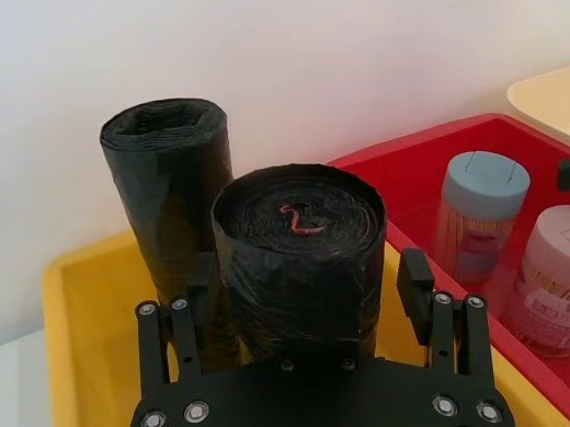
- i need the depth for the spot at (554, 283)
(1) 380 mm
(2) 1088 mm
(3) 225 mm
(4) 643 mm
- 3
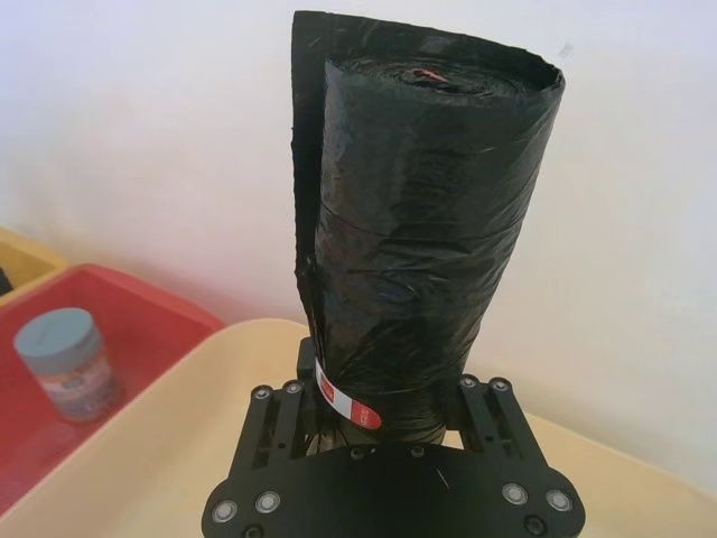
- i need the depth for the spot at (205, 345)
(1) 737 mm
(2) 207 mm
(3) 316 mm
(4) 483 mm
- 3
